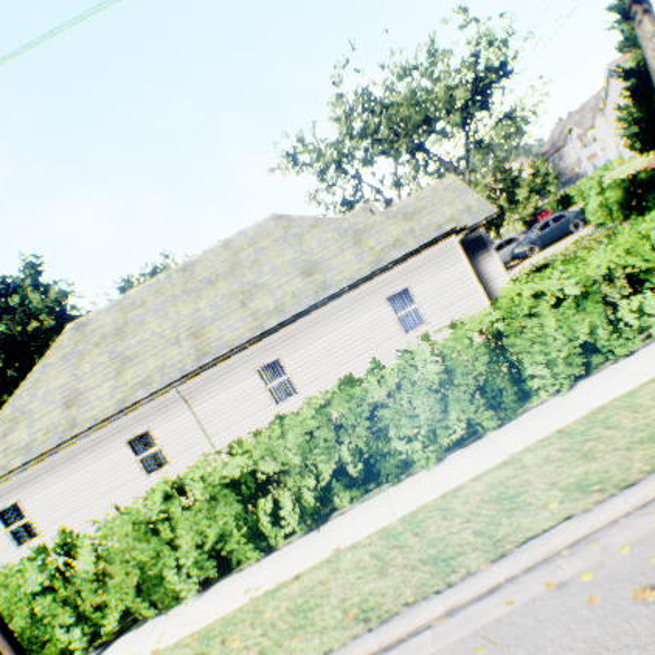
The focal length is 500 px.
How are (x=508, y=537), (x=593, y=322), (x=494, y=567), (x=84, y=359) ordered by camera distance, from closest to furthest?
(x=494, y=567)
(x=508, y=537)
(x=593, y=322)
(x=84, y=359)

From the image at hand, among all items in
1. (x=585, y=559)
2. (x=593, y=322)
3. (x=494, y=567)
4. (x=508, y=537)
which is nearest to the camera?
(x=585, y=559)

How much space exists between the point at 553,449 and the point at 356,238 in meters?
13.2

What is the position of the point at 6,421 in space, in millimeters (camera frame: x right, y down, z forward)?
(-11709, 3499, 19207)

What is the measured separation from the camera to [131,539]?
7.78m

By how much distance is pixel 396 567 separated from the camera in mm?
5420

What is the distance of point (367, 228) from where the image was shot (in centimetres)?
1834

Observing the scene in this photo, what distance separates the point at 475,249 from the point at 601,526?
13893 millimetres

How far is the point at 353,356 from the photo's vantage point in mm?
16922

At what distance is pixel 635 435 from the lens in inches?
208

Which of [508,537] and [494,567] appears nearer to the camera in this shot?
[494,567]

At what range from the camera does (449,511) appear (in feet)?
19.5

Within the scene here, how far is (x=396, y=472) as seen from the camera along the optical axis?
7.57 metres

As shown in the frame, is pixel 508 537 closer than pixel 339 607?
Yes

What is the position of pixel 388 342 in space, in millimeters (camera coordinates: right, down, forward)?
(2158, 518, 16857)

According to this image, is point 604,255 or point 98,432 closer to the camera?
point 604,255

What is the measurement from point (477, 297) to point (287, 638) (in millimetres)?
13475

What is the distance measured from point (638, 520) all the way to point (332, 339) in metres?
13.0

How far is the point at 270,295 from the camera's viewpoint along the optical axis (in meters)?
17.9

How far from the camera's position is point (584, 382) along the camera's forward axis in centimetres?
743

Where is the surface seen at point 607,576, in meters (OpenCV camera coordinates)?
(2.29, 2.03, 3.80)

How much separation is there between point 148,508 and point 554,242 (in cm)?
2977

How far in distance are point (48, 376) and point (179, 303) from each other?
5.77m
